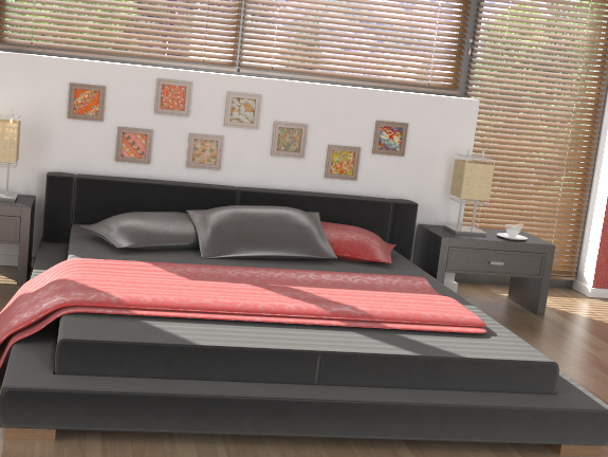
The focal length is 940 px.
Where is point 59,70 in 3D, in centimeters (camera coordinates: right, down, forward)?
(-136, -88, 516)

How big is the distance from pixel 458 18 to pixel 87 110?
7.78ft

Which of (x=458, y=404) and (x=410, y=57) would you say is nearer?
(x=458, y=404)

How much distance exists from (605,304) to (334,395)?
3.36 m

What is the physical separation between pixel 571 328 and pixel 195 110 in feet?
8.09

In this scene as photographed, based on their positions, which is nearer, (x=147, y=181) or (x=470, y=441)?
(x=470, y=441)

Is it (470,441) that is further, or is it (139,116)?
(139,116)

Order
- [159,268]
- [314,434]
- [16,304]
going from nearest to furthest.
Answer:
[314,434] < [16,304] < [159,268]

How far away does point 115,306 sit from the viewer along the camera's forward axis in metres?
3.50

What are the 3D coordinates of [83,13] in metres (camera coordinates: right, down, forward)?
(-1.29, -1.25, 5.39)

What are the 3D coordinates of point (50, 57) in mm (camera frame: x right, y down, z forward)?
(-1410, -949, 5136)

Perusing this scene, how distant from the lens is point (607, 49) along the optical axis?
6135mm

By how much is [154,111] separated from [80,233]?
869 millimetres

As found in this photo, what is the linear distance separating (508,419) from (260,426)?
2.93ft

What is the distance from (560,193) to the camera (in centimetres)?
629

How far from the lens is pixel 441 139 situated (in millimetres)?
5727

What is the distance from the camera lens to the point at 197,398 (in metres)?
3.12

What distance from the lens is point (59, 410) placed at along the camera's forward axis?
3019mm

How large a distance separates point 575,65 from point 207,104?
2447 millimetres

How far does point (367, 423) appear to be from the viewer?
327 cm

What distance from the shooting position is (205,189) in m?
5.28

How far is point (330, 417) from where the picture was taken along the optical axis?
323 centimetres

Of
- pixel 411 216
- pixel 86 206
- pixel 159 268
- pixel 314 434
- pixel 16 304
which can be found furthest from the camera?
pixel 411 216
